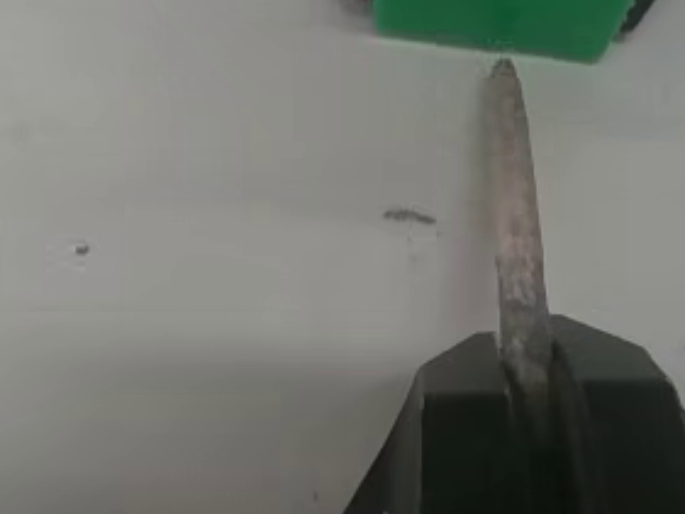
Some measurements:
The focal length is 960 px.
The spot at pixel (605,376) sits 3 in from the camera.
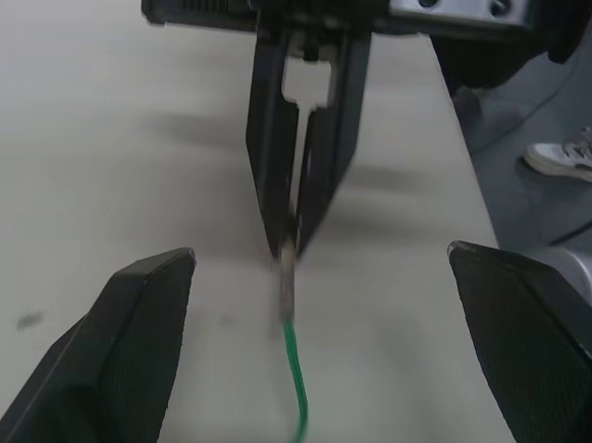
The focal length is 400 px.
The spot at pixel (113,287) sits 3 in from the camera.
